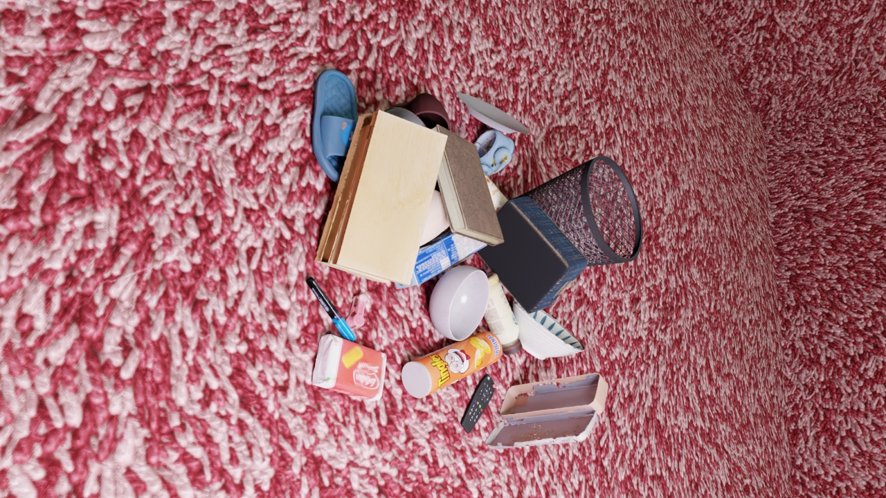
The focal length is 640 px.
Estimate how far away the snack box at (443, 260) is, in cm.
116.2
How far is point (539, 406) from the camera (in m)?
1.125
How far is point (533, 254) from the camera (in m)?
1.202
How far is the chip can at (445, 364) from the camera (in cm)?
112.2
